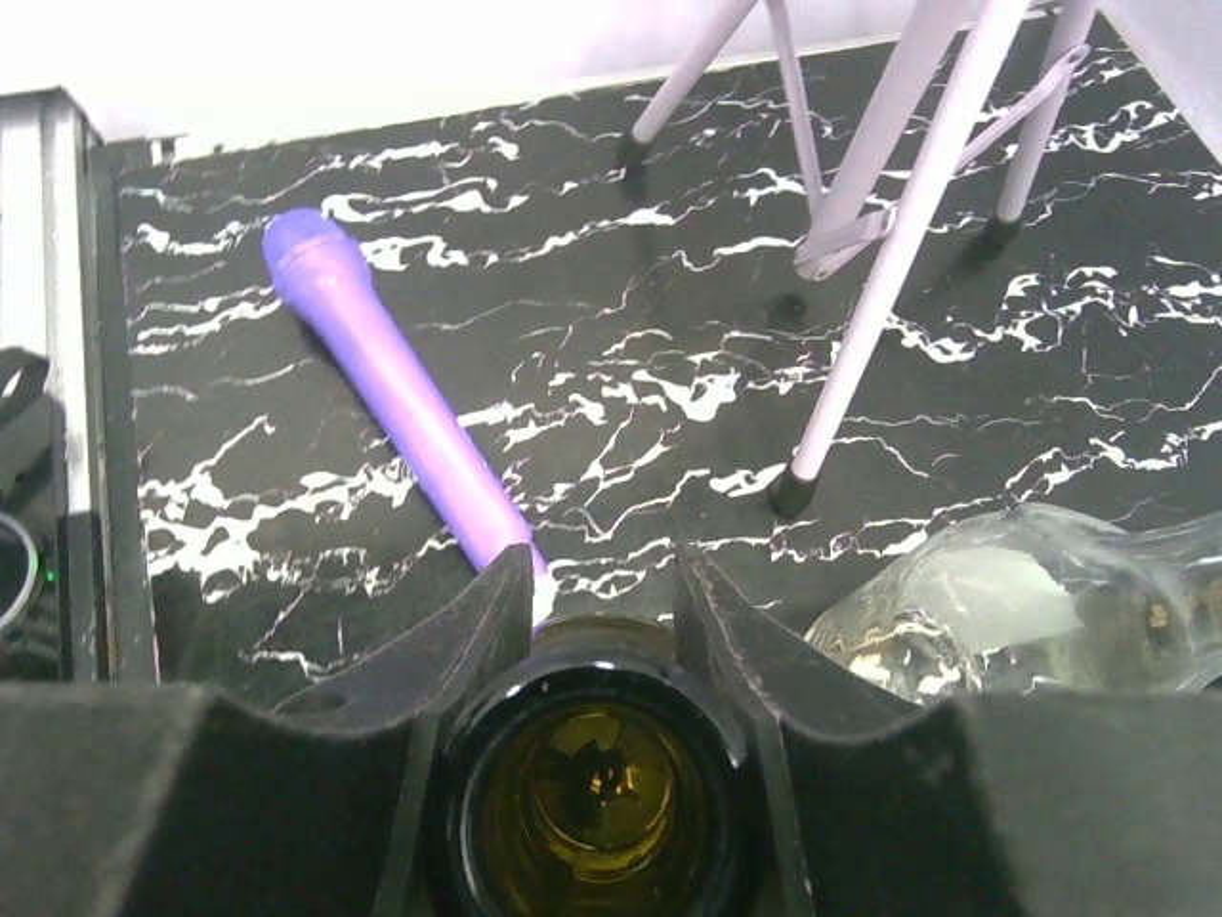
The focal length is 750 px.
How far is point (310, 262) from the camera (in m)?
0.374
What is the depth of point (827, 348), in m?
0.429
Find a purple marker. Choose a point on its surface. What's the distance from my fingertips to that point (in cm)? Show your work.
Where the fingertips would meet: pixel (604, 566), depth ≈ 14.9 cm
Purple marker: pixel (316, 262), depth ≈ 37.4 cm
Forward = object depth - fingertip depth = 37.4 - 14.9 = 22.5 cm
Right of the fingertips ≈ -14.7 cm
Down from the fingertips ≈ -12.2 cm
Total distance = √(forward² + right² + down²) = √(22.5² + (-14.7)² + (-12.2)²) = 29.5 cm
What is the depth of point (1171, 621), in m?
0.176
